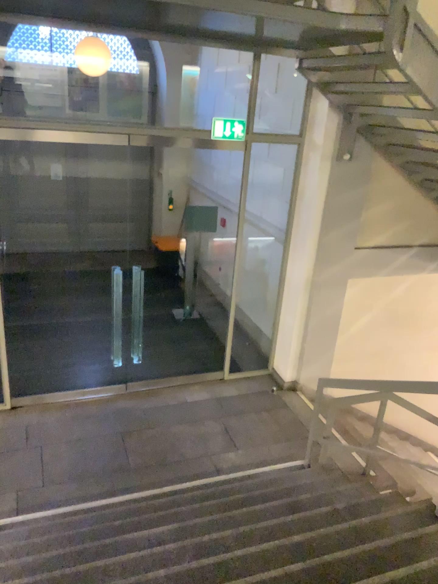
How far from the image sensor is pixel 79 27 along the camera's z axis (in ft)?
12.4

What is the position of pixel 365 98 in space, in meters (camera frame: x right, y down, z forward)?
(1.33, -1.69, 4.41)

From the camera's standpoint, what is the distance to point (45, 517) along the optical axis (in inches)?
142

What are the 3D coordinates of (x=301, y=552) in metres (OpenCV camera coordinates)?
(0.45, 1.43, 2.62)

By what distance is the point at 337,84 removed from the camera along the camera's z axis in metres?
4.39

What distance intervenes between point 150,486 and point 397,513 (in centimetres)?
204

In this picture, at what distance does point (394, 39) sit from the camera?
10.5ft

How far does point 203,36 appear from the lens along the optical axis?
403 centimetres

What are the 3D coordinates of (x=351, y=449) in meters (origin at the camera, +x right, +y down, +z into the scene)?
(1.29, 1.59, 4.73)

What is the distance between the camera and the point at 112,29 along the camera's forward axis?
3.83 meters

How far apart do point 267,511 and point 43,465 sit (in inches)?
89.7

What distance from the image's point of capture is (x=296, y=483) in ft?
12.6

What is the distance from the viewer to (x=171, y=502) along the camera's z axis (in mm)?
3693

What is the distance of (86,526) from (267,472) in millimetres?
1607

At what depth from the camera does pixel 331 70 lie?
13.8ft
